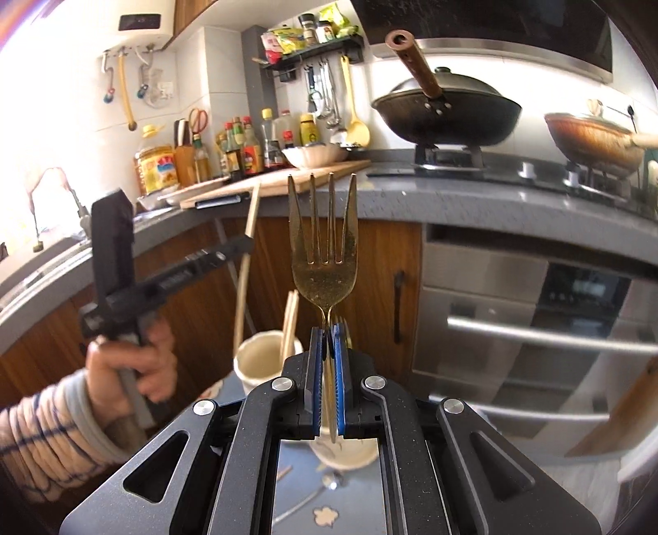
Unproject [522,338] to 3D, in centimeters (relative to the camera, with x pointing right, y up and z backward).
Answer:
(29.1, -10.0, -28.9)

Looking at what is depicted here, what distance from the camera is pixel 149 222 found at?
1.408 feet

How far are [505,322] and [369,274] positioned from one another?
10.03 inches

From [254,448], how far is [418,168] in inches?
21.62

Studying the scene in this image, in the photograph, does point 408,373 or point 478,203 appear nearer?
point 478,203

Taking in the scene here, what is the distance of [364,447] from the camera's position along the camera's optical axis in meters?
0.23

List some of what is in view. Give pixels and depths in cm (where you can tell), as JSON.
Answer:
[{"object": "blue patterned cloth", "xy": [329, 514]}, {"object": "spoon", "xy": [329, 479], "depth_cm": 24.6}, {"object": "cream holder", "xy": [257, 362], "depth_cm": 29.7}, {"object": "gold fork", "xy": [325, 280], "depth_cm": 12.3}, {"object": "steel oven", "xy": [534, 321], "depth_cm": 30.9}]

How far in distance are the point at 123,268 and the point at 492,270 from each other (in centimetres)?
43.8

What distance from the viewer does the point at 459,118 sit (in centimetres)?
36.0

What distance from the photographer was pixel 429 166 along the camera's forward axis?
477mm

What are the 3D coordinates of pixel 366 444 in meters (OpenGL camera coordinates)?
(0.041, -0.192, -0.234)

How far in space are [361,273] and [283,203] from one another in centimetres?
18.4

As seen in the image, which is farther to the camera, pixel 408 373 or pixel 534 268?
pixel 408 373

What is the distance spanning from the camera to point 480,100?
1.036 feet

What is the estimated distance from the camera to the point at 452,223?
11.72 inches

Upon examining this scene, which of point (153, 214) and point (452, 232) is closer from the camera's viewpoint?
point (452, 232)

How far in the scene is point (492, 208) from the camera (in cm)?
26.1

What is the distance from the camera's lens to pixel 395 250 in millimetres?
392
